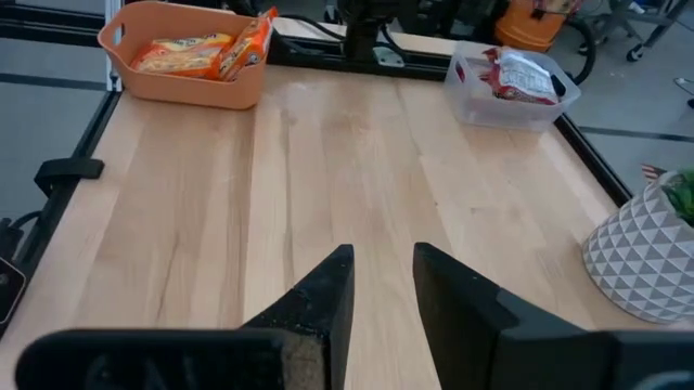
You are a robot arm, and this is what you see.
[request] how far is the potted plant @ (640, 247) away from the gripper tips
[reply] Close to 391 millimetres.
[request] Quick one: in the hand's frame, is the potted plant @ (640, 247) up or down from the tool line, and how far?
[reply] It's 122 millimetres down.
